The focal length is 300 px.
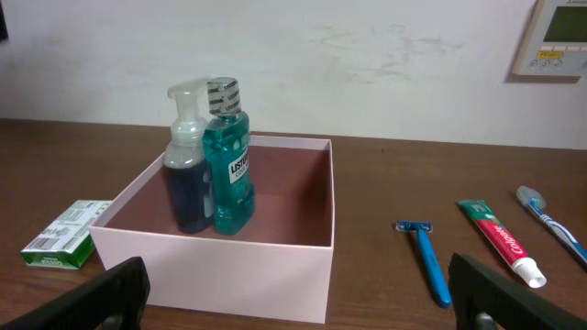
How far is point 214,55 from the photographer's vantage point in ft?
1.888

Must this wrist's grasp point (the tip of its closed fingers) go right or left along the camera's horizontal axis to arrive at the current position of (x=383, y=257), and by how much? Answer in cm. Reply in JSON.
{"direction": "right", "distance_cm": 10.4}

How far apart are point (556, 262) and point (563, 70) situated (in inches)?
14.56

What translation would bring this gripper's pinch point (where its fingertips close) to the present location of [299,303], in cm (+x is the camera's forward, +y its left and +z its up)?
(15.1, -0.7, -8.1)

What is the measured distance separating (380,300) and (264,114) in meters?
0.438

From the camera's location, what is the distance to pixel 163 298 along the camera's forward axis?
262 mm

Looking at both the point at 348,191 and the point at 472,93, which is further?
the point at 472,93

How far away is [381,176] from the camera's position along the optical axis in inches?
19.15

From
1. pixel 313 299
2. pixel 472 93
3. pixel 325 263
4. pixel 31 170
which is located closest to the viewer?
pixel 325 263

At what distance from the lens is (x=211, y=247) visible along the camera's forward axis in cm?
22.2

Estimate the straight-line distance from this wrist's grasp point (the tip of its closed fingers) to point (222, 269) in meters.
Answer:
0.155

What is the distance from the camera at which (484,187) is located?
1.510ft

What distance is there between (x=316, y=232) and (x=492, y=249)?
0.204 m

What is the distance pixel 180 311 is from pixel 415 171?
407 millimetres

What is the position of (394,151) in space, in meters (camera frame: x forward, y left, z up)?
(0.567, -0.198, 0.024)

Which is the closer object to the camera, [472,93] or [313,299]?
[313,299]

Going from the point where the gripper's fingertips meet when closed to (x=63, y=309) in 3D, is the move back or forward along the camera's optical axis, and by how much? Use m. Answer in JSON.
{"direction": "back", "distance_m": 0.031}

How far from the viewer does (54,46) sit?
0.599 m

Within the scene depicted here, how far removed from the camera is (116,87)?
2.062 ft

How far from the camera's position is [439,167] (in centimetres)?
51.5

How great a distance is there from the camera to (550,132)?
0.581 meters

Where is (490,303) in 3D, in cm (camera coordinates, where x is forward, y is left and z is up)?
(7.4, -5.0, -3.5)

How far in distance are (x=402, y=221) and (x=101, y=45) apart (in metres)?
0.641

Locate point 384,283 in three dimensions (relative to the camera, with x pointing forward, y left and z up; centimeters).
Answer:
(30.0, -9.5, -12.1)

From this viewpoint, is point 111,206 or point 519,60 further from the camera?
point 519,60

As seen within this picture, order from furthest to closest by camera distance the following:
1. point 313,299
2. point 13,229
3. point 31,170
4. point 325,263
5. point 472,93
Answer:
point 472,93
point 31,170
point 13,229
point 313,299
point 325,263

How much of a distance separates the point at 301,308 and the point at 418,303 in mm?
116
